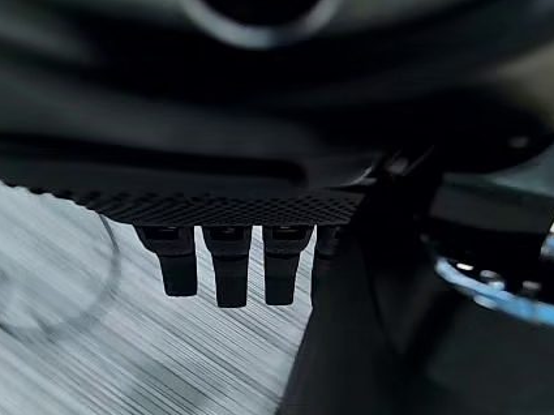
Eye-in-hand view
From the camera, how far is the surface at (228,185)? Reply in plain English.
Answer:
The camera sees the surface at (228,185) at a depth of 2.9 inches.
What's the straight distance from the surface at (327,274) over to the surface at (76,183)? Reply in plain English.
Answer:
The segment joining the surface at (327,274) and the surface at (76,183) has a length of 1.9 inches.
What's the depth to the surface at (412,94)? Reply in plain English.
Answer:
From the viewpoint of this photo, the surface at (412,94) is 2.1 inches away.
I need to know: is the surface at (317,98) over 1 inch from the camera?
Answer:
yep
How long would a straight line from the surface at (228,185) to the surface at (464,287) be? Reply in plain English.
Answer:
Measured point to point, the surface at (228,185) and the surface at (464,287) are 1.7 inches apart.
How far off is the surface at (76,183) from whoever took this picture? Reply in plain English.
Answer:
The camera sees the surface at (76,183) at a depth of 2.8 inches.
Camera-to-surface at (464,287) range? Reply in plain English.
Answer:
The range from the camera to the surface at (464,287) is 1.8 inches.
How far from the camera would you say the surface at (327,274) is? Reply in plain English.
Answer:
Seen from the camera, the surface at (327,274) lies at a depth of 2.6 inches.
